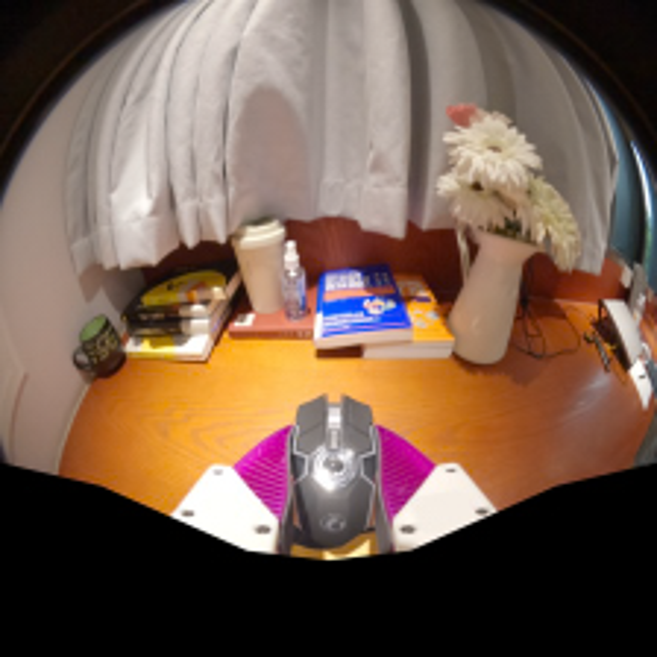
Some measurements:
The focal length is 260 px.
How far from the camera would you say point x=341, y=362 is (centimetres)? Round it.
40
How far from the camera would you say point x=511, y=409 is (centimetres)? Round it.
30
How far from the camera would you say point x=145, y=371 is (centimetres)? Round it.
38
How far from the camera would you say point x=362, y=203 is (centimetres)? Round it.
34
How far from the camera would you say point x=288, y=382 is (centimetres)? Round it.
37
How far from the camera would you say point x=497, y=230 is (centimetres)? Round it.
27
